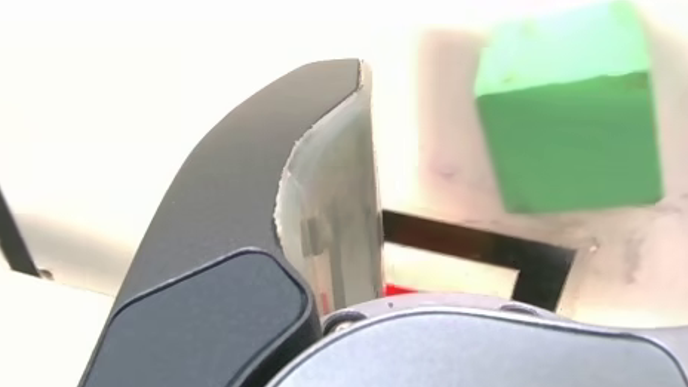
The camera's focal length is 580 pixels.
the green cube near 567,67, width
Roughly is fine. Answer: 4 cm
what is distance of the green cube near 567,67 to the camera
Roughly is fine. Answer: 14 cm
